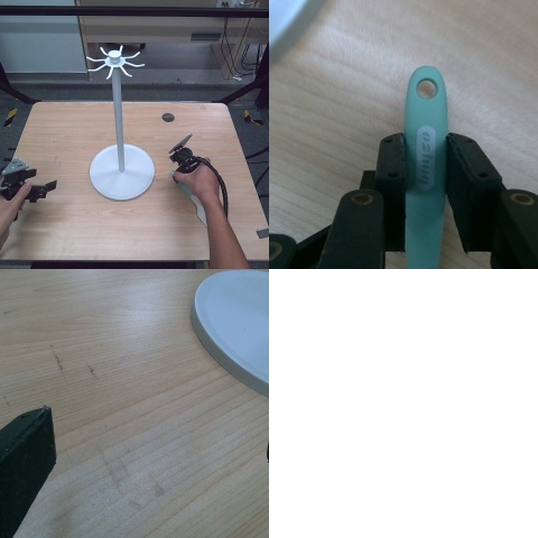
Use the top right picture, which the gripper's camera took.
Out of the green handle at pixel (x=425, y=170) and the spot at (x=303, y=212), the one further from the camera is the spot at (x=303, y=212).
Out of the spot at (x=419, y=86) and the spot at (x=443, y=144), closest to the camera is the spot at (x=443, y=144).
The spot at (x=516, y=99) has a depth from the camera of 12 centimetres.
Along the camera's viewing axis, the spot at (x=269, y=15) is 11 centimetres out.
